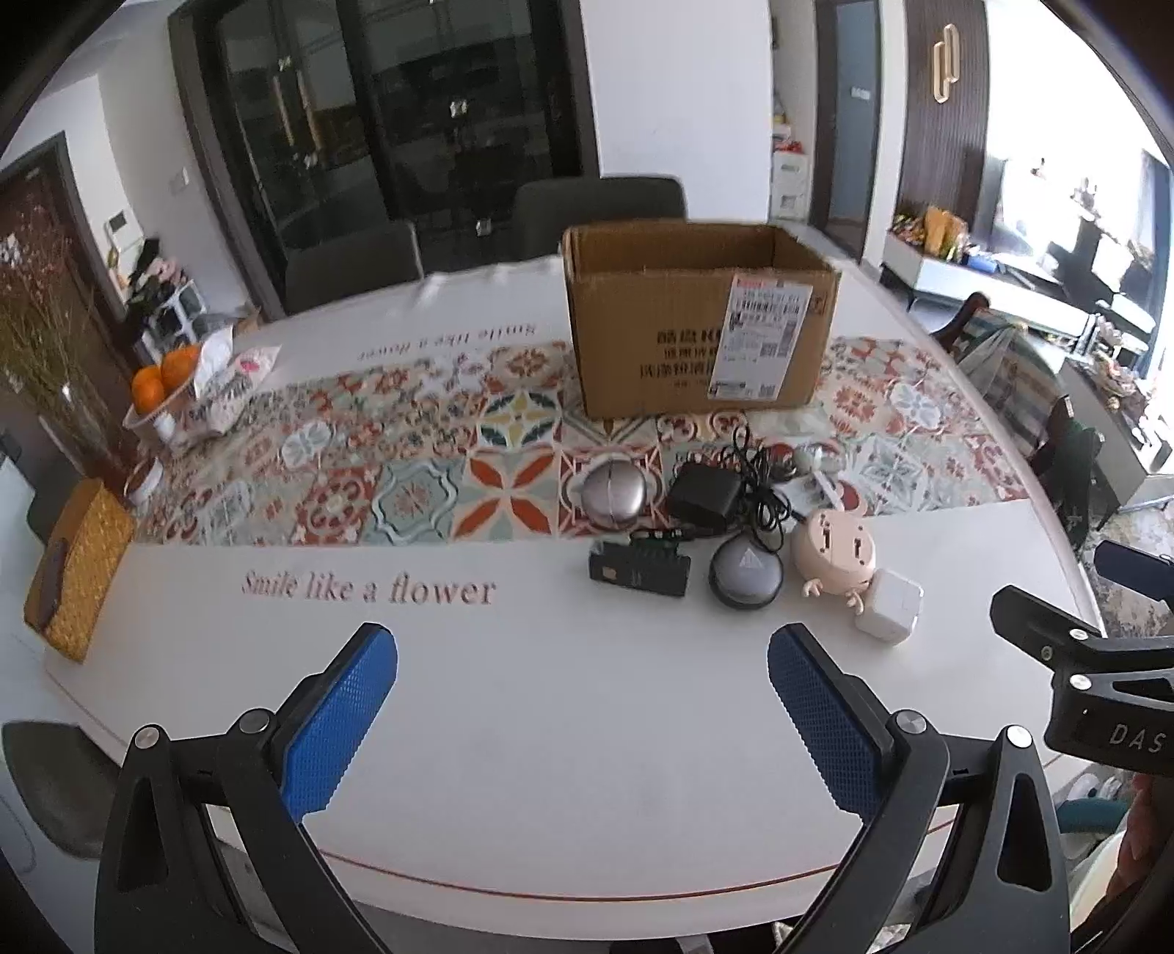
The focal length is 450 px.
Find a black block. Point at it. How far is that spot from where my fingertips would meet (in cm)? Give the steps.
Where the fingertips would meet: pixel (581, 616), depth ≈ 13.1 cm
Black block: pixel (640, 570), depth ≈ 30.0 cm
Forward = object depth − fingertip depth = 30.0 − 13.1 = 16.9 cm
Right of the fingertips ≈ 3.9 cm
Down from the fingertips ≈ 1.3 cm
Straight-line distance = √(forward² + right² + down²) = √(16.9² + 3.9² + 1.3²) = 17.4 cm
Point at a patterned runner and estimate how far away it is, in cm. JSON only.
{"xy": [412, 470], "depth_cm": 41.7}
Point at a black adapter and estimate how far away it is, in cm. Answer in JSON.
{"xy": [702, 497], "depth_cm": 32.7}
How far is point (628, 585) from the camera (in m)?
0.312
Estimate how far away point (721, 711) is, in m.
0.254
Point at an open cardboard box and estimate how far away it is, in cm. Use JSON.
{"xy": [698, 322], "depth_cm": 33.7}
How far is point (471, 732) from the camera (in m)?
0.261
